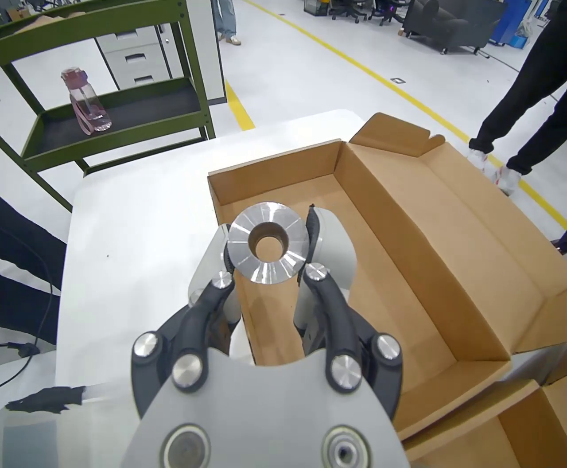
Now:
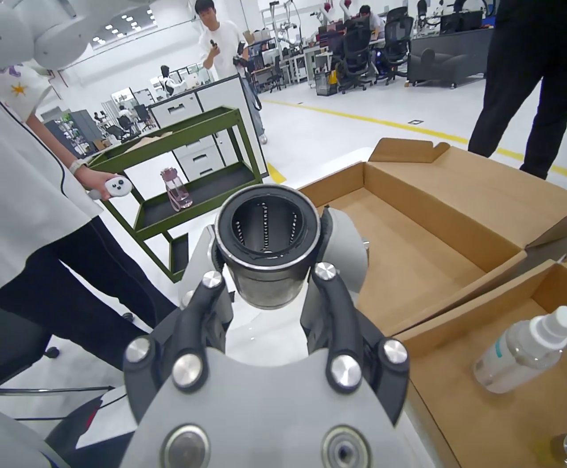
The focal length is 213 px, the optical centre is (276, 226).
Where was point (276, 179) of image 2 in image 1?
[235, 111]
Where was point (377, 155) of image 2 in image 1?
[363, 137]
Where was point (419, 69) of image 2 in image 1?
[417, 20]
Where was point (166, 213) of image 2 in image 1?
[73, 136]
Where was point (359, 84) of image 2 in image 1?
[352, 13]
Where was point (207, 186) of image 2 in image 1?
[135, 105]
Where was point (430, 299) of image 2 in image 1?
hidden
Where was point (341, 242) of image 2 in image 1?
moved
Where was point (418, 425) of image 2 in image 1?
out of view
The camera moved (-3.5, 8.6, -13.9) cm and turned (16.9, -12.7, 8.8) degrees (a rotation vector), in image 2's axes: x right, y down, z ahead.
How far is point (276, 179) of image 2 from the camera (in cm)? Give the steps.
In image 1: (235, 111)
Lens distortion: small
Corrected for the turn = (235, 111) rotated by (-16.9, 12.7, -8.8) degrees = (274, 187)
Parallax in y = 187 - 179 = 8 px, too small to triangulate
Estimated depth ≈ 195.7 cm
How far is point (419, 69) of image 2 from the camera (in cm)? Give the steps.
In image 1: (417, 20)
Lens distortion: too large to triangulate
Estimated depth ≈ 260.4 cm
